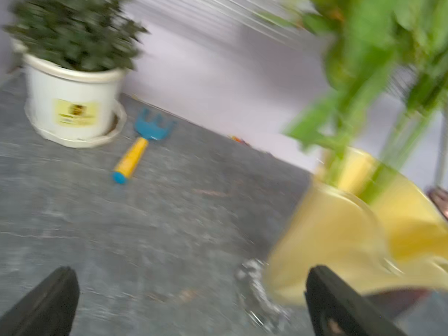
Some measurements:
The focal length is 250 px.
Q: if the hand moves 3 inches straight ahead, does it still fall short of the yellow vase at (348, 246)
(A) Yes (B) No
A: (A) Yes
Q: Estimate how far the yellow vase at (348, 246) sits to the left or right of the gripper tips.
(A) left: 6 inches (B) right: 6 inches
A: (B) right: 6 inches
